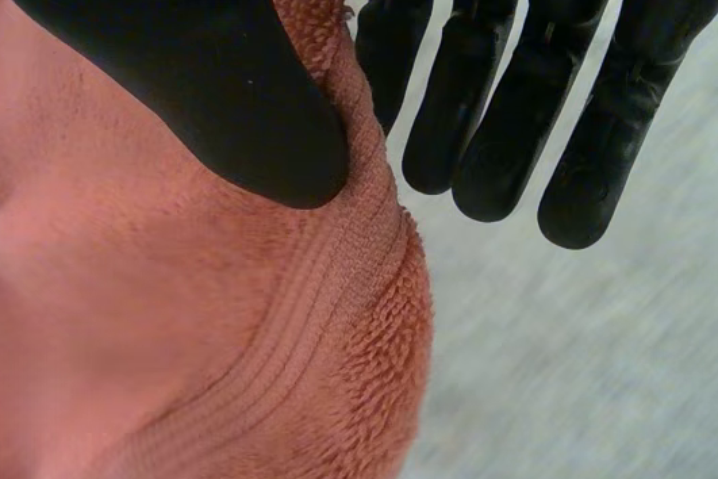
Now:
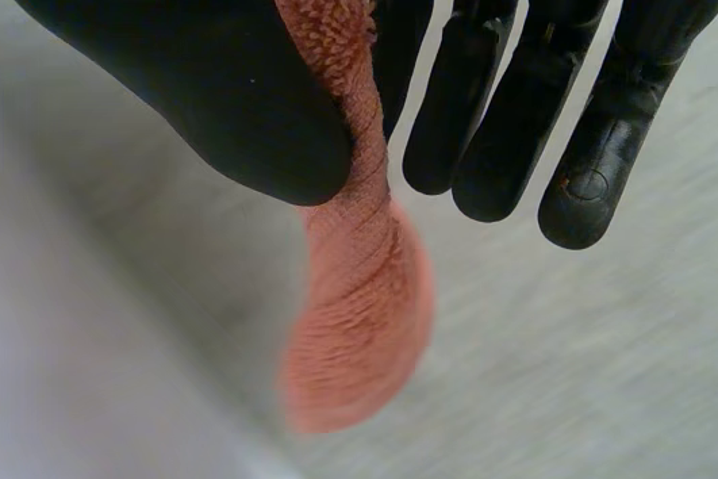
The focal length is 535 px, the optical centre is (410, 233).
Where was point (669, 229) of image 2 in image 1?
[656, 189]
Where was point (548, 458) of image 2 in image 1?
[595, 436]
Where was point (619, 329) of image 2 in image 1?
[632, 295]
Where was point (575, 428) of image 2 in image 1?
[614, 401]
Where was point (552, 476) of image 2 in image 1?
[603, 454]
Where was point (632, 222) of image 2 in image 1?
hidden
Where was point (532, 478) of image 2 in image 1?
[584, 460]
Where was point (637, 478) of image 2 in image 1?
[686, 436]
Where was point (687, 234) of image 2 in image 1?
[673, 190]
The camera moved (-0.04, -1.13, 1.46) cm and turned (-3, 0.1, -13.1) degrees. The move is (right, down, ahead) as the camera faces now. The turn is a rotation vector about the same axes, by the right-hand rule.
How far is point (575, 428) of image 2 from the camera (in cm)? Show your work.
Match in image 1: (614, 401)
Lens distortion: small
Without the rotation = (614, 401) rotated by (3, -0.1, 13.1) degrees = (570, 412)
Disparity in y = 412 - 428 = -16 px
Pixels from centre = 412 - 233 = 179 px
Depth = (focal length * move down - pixels from centre * move ahead) / disparity = (535 * (-1.13) - 179 * 1.46) / (-16) = (-604.55 - 261.34) / (-16) = -865.89 / (-16) = 54.1 cm
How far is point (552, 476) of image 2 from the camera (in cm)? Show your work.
Match in image 1: (603, 454)
Lens distortion: small
Without the rotation = (603, 454) rotated by (3, -0.1, 13.1) degrees = (547, 459)
Disparity in y = 459 - 476 = -17 px
Pixels from centre = 459 - 233 = 226 px
Depth = (focal length * move down - pixels from centre * move ahead) / disparity = (535 * (-1.13) - 226 * 1.46) / (-17) = (-604.55 - 329.96) / (-17) = -934.51 / (-17) = 55.0 cm
